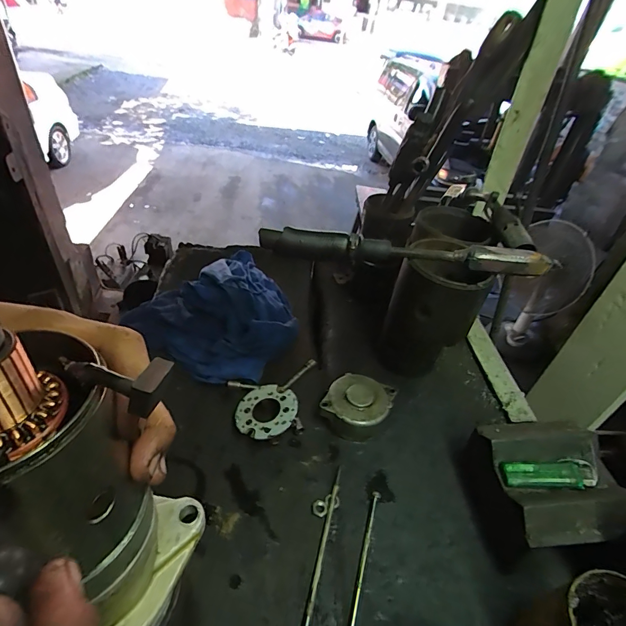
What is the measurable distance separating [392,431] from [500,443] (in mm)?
130

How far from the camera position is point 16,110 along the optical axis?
3.903 ft

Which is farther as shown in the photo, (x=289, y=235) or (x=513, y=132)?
(x=513, y=132)

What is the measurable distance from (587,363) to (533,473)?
1.050 ft

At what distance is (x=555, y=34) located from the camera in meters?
0.444

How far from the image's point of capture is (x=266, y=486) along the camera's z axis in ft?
1.383

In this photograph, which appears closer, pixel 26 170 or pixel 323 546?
pixel 323 546

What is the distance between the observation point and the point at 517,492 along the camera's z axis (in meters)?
0.360

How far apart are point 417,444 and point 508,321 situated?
75.68 inches

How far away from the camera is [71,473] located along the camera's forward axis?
0.530 feet

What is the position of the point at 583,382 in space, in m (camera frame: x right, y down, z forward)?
(0.422, 0.108, 0.596)

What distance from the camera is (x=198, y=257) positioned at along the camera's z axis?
2.512ft

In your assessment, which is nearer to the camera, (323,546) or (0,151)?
(323,546)

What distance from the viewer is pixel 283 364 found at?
1.830 feet

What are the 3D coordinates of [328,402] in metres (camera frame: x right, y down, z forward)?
(0.019, 0.110, 0.471)

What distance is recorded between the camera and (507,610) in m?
0.347

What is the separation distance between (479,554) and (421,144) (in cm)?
46.7

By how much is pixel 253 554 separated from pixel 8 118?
1.415 m

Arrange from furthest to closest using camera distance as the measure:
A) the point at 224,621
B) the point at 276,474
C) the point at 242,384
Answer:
the point at 242,384 > the point at 276,474 > the point at 224,621

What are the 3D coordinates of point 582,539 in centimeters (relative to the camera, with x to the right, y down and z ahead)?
(23.5, 19.8, 33.5)

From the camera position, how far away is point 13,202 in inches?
49.10

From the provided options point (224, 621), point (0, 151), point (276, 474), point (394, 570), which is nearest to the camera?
point (224, 621)

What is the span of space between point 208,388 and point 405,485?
0.908 feet
